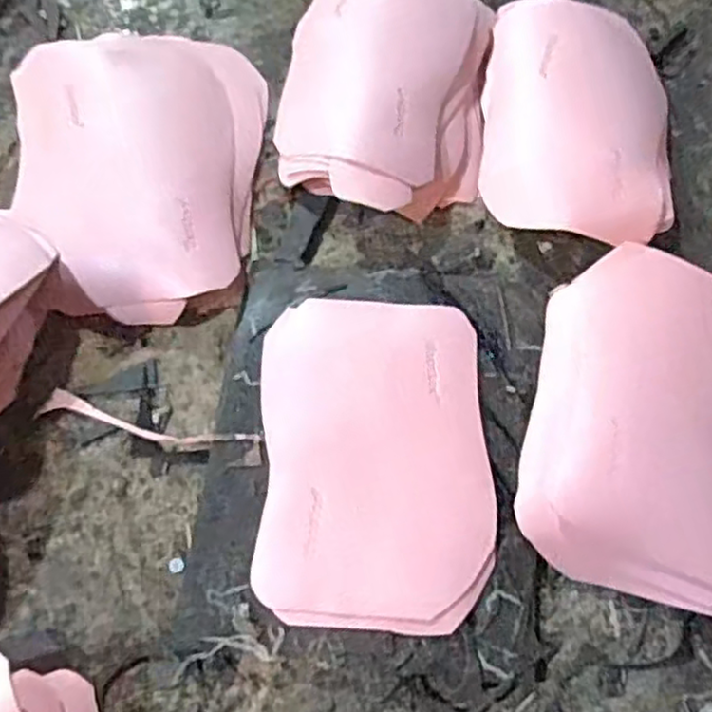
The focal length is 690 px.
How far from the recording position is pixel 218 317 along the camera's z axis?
629 millimetres

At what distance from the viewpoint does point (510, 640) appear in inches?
20.69

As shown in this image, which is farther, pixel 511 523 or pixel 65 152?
pixel 65 152

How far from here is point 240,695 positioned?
0.52 meters

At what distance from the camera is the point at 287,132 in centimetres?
66.8

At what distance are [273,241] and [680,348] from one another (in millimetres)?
370

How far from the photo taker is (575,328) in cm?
58.7

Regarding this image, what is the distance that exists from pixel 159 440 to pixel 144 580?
0.356ft

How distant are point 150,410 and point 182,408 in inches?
1.05

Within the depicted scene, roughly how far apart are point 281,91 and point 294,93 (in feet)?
0.05

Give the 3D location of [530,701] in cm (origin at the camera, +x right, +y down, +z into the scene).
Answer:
(13.0, 25.7, 51.7)

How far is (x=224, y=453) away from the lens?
0.57 m

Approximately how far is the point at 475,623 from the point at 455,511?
0.08 m

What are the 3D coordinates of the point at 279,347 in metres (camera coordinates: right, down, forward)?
(-0.065, -0.007, 0.591)

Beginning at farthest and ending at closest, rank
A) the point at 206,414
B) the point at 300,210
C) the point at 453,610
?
the point at 300,210
the point at 206,414
the point at 453,610

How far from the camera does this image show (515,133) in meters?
0.66

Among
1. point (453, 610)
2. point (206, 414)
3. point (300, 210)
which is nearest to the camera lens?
point (453, 610)

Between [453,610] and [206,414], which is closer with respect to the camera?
[453,610]

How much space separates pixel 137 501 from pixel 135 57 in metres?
0.41

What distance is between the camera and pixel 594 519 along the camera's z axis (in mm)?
534

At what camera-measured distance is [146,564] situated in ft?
1.80

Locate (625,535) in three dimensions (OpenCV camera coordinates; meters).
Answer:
(0.209, 0.139, 0.532)

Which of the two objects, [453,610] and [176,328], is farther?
[176,328]
